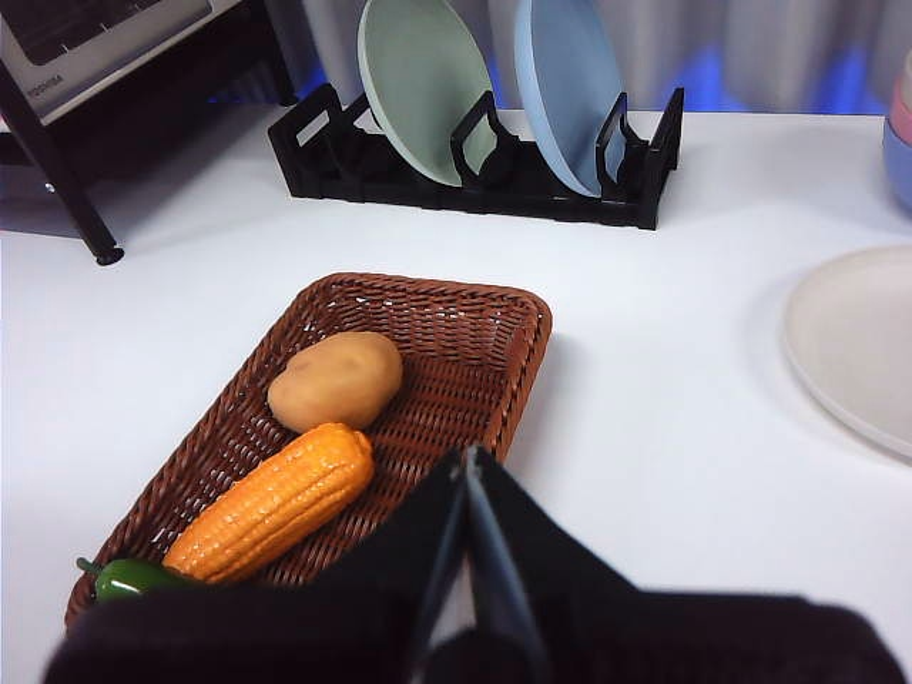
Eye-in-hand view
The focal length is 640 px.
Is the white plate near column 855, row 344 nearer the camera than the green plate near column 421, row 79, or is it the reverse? The white plate is closer.
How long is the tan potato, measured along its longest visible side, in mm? It comes to about 86 mm.
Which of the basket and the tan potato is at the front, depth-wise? The tan potato is nearer the lens.
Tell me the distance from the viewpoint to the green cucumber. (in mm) 325 mm, roughly.
